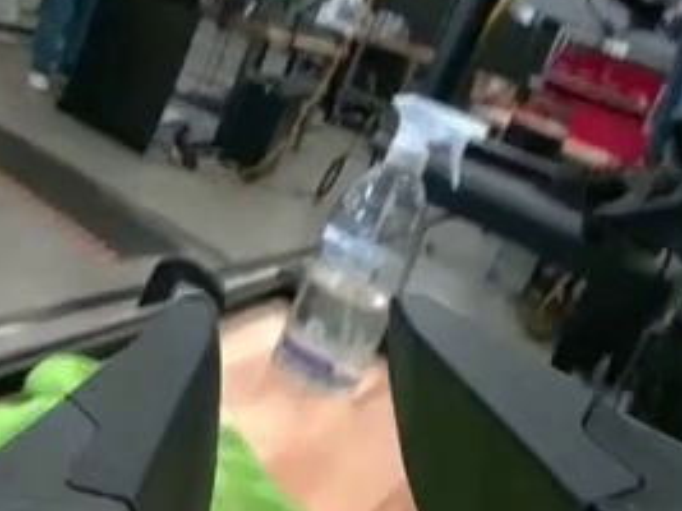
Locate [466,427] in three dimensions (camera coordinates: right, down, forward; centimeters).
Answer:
(1.2, 1.6, 8.3)

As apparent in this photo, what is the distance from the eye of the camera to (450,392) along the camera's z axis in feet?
0.285

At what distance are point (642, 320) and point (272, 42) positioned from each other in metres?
4.275

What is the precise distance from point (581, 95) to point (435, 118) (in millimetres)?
5413

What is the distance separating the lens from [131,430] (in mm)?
69

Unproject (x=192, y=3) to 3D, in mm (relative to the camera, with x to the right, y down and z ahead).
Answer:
(-749, -1269, 4039)

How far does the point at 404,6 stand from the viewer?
5397 mm

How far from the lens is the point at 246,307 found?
0.787 m

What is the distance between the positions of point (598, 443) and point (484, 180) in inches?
43.54

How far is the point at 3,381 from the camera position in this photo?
49.7cm

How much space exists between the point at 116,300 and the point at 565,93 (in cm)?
410.4

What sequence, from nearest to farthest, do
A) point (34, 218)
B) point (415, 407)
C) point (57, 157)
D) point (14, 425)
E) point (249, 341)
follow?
point (415, 407)
point (14, 425)
point (249, 341)
point (34, 218)
point (57, 157)

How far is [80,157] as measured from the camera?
383.1 centimetres

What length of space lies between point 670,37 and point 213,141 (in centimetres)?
354.7

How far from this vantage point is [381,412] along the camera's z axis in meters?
0.716

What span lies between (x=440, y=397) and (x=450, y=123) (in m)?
0.596

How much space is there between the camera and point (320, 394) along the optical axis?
2.293 ft

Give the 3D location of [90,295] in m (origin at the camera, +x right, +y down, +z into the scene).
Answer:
(-0.805, 0.128, 2.595)

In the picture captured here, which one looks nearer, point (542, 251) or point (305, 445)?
point (305, 445)

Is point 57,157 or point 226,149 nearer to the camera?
point 57,157

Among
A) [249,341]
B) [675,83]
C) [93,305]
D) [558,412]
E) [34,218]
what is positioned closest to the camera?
[558,412]

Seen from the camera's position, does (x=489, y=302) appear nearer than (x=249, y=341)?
No

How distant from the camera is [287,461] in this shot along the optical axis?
0.583 meters
